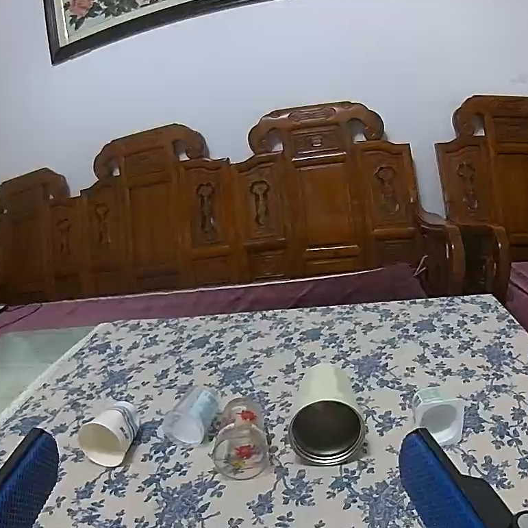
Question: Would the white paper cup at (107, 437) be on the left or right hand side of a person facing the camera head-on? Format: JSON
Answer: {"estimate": "right"}

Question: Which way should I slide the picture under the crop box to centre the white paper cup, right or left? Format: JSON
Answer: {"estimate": "right"}

